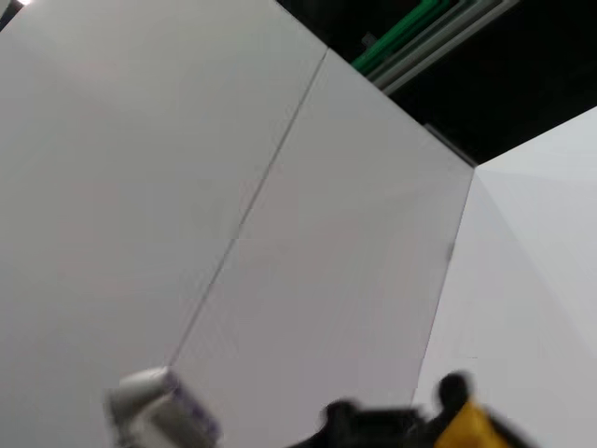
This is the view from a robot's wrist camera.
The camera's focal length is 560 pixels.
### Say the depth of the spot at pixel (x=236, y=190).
0.821 meters

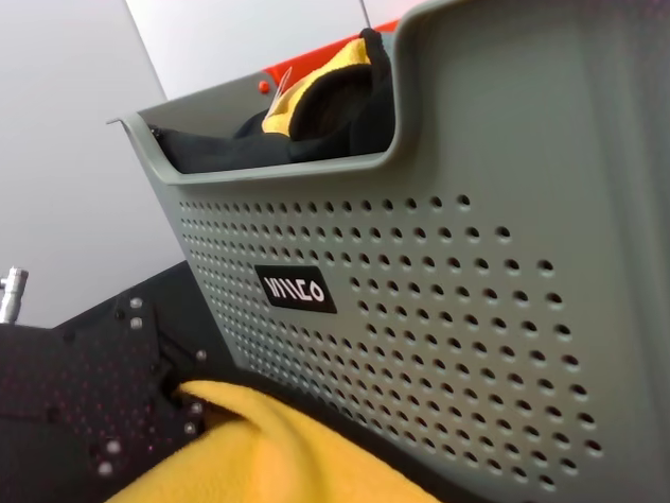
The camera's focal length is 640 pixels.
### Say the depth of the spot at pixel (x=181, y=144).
0.337 meters

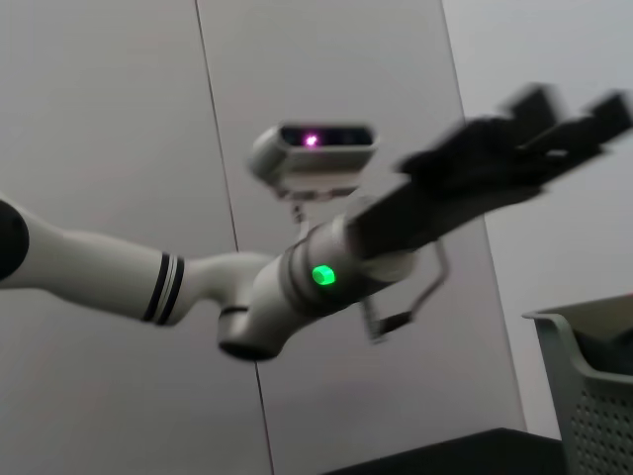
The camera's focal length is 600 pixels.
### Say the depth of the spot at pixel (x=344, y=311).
0.813 meters

